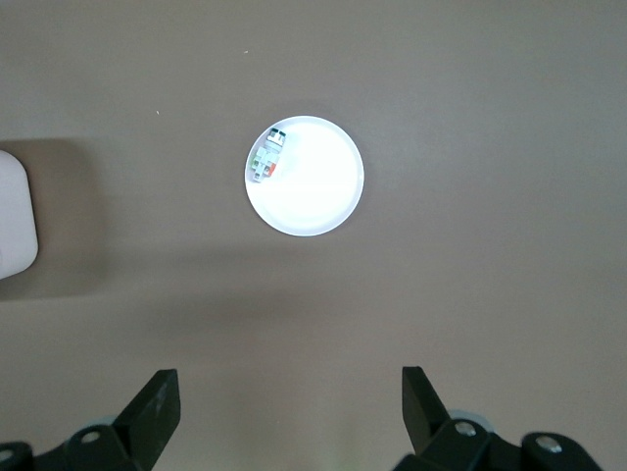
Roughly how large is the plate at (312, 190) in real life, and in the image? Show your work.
Actual span ~ 18.5 cm
Edges: (304, 116), (304, 235)
Span in pixels = 235 - 116 = 119 px
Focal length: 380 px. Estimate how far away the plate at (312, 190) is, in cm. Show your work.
Distance = focal length * actual span / span in pixels = 380 * 18.5 / 119 = 59.1 cm
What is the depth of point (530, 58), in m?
0.578
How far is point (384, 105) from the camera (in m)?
0.589
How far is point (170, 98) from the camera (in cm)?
59.0
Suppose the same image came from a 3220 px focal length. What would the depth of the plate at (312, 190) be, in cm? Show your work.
Distance = focal length * actual span / span in pixels = 3220 * 18.5 / 119 = 500.6 cm
